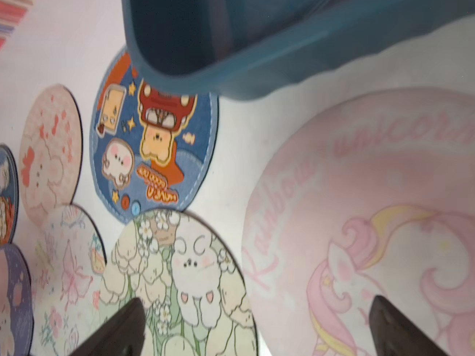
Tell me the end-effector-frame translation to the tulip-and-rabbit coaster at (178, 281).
6.9 cm left, 8.1 cm down, 8.2 cm forward
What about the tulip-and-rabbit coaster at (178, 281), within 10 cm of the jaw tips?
no
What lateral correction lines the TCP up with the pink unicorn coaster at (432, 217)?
8.8 cm right
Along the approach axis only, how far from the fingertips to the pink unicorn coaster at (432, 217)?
4.0 cm
